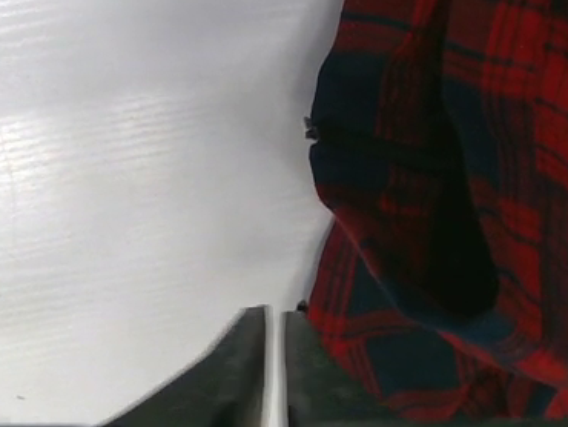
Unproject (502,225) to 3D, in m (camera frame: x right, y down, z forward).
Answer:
(0.066, 0.004, 0.180)

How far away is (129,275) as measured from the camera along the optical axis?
24.6 centimetres

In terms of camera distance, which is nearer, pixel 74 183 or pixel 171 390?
pixel 171 390

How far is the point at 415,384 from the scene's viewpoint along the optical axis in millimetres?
308

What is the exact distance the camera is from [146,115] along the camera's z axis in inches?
8.58

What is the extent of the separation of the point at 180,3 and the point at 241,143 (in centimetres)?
5.5

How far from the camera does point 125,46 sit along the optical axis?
8.08 inches

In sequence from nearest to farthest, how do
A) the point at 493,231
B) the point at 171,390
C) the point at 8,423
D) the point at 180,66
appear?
the point at 171,390, the point at 493,231, the point at 180,66, the point at 8,423

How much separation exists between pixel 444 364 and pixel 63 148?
20.8 cm

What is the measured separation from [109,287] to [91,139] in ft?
0.210

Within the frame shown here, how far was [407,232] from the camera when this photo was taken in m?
0.217

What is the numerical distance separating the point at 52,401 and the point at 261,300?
4.08 inches

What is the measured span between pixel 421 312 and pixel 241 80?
106 mm

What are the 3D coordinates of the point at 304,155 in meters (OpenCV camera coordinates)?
(0.008, -0.023, 0.243)

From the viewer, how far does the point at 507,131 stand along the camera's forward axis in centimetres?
20.1

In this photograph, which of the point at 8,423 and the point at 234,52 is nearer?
the point at 234,52

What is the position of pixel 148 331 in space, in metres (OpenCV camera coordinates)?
(-0.059, 0.052, 0.261)

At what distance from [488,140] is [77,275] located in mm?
162

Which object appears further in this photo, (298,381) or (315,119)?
(315,119)

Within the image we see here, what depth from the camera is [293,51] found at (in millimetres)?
222

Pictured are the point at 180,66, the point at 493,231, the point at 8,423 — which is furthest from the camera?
the point at 8,423

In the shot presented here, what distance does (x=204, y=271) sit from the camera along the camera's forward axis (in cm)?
25.5

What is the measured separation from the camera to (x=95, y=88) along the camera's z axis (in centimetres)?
20.8
